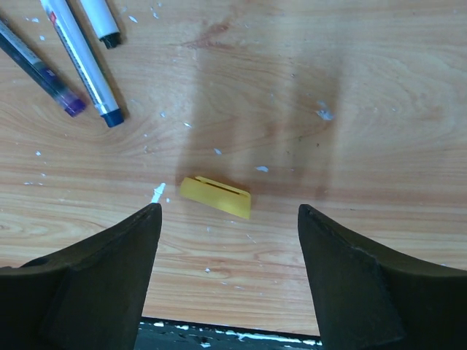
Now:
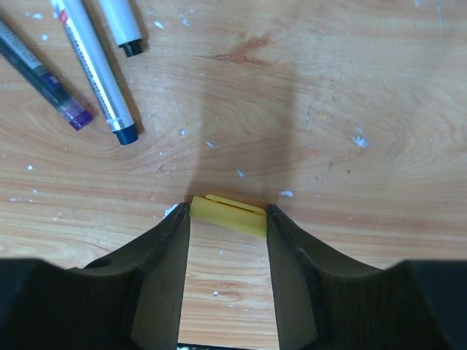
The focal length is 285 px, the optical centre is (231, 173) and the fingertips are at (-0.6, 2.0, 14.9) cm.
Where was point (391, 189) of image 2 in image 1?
[362, 160]
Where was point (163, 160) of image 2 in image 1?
[148, 141]
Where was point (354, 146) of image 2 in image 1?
[320, 120]
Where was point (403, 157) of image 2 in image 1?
[369, 128]
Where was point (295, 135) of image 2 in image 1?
[263, 112]
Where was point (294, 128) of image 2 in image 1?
[261, 105]
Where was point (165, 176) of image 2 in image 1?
[151, 157]
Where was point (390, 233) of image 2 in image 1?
[366, 206]
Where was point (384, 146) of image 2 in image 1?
[348, 118]
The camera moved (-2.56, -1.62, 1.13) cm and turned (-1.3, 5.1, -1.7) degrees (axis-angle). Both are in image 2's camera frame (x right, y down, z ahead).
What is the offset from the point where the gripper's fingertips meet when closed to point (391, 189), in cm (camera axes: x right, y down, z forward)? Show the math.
In image 1: (362, 160)
Lens distortion: small
Corrected for the turn = (362, 160) rotated by (1.3, -5.1, 1.7) degrees = (333, 157)
Disparity in x = 333 − 391 = -58 px
Pixels from centre = 333 − 231 = 102 px
Depth = (focal length × move right − pixels from centre × move ahead) ÷ disparity = (285 × (-2.56) − 102 × 1.13) ÷ (-58) = (-729.6 − 115.26) ÷ (-58) = -844.86 ÷ (-58) = 14.6 cm
Right of the camera = (x − centre x) × depth ÷ focal length = (391 − 231) × 14.6 ÷ 285 = 8.2 cm
Down from the camera = (y − centre y) × depth ÷ focal length = (189 − 173) × 14.6 ÷ 285 = 0.8 cm
From the fingertips = (right, down, depth) − fingertips = (8.2, 0.8, 14.6) − (-0.6, 2.0, 14.9) = (8.8, -1.2, -0.3) cm
Is that point where the fingertips would close? no
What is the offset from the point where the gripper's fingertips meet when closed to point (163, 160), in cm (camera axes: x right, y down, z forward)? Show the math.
In image 1: (148, 141)
Lens distortion: small
Corrected for the turn = (148, 141) rotated by (1.3, -5.1, 1.7) degrees = (121, 130)
Disparity in x = 121 − 163 = -42 px
Pixels from centre = 121 − 231 = -110 px
Depth = (focal length × move right − pixels from centre × move ahead) ÷ disparity = (285 × (-2.56) − (-110) × 1.13) ÷ (-42) = (-729.6 − (-124.3)) ÷ (-42) = -605.3 ÷ (-42) = 14.4 cm
Right of the camera = (x − centre x) × depth ÷ focal length = (163 − 231) × 14.4 ÷ 285 = -3.4 cm
Down from the camera = (y − centre y) × depth ÷ focal length = (160 − 173) × 14.4 ÷ 285 = -0.7 cm
From the fingertips = (right, down, depth) − fingertips = (-3.4, -0.7, 14.4) − (-0.6, 2.0, 14.9) = (-2.8, -2.7, -0.5) cm
Is that point where the fingertips would close? no
